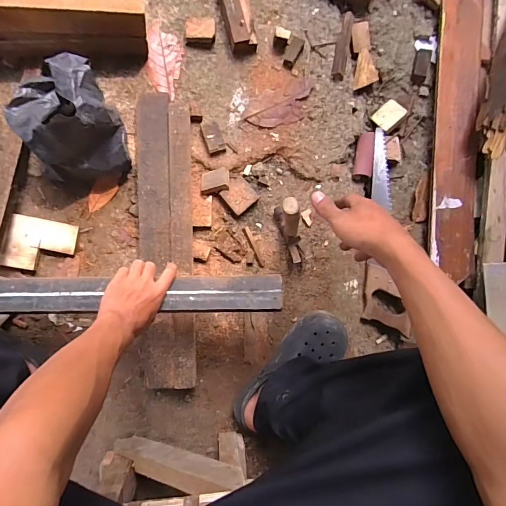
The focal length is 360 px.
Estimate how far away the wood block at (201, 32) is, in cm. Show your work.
Edges: (184, 32), (215, 32)
Actual size: about 6.4 cm
Apparent size = 215 - 184 = 31 px
Depth = focal length * actual size / apparent size = 360 * 6.4 / 31 = 74.3 cm
